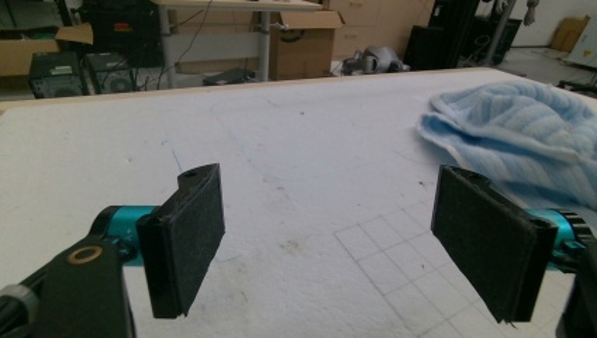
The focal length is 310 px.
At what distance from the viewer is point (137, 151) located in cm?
25.0

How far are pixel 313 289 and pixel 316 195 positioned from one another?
0.079 meters

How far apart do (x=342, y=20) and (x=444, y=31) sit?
2.876 feet

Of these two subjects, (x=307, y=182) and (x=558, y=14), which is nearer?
(x=307, y=182)

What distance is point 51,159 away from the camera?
0.753 feet

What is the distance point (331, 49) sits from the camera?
8.240ft

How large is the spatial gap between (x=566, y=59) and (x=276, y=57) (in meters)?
3.712

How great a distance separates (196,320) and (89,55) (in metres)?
1.753

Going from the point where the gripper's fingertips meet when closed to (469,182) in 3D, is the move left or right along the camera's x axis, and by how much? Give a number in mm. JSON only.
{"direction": "right", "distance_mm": 38}

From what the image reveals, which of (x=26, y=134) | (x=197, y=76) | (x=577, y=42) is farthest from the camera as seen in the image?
(x=577, y=42)

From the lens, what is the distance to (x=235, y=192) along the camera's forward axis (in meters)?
0.217

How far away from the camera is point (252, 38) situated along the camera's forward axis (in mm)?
1872

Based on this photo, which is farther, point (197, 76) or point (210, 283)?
point (197, 76)

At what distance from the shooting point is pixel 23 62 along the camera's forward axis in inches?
78.12

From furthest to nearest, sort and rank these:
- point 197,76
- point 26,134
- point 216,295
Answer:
point 197,76, point 26,134, point 216,295

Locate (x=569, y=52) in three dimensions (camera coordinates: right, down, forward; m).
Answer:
(3.333, -1.432, 3.739)

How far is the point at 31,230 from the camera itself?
172 mm

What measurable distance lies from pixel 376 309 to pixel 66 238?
17.1 centimetres

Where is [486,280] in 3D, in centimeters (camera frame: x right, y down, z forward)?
(4.7, 2.8, 7.6)

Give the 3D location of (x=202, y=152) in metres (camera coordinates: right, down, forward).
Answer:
(-0.081, -0.014, 0.257)

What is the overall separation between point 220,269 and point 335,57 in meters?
2.934

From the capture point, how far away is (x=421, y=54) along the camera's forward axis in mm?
2712

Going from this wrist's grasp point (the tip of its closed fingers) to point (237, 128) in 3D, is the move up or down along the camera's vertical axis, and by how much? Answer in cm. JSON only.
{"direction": "up", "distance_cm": 4.7}

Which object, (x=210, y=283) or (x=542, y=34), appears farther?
(x=542, y=34)

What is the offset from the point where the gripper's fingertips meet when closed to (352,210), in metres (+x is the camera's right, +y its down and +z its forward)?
(0.028, 0.021, 0.098)

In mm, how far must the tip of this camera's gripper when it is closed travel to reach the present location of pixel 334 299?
70

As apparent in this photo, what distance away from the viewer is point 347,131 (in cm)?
31.5
